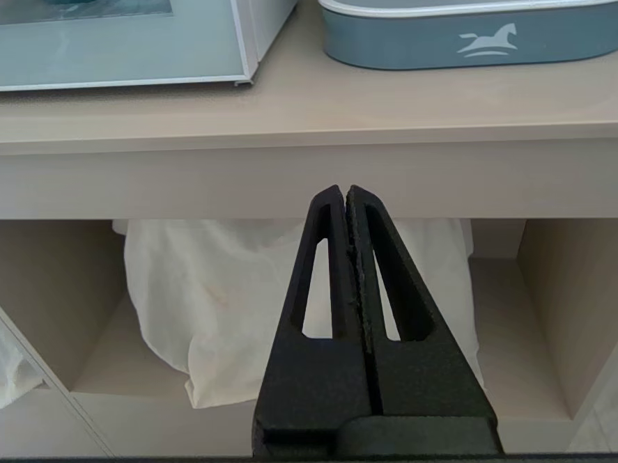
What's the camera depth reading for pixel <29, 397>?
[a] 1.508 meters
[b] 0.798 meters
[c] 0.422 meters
[b] 0.798 meters
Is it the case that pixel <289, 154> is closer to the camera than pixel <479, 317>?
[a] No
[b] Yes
[b] Yes
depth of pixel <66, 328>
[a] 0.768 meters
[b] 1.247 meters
[a] 0.768 meters
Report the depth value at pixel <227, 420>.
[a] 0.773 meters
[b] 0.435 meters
[a] 0.773 meters
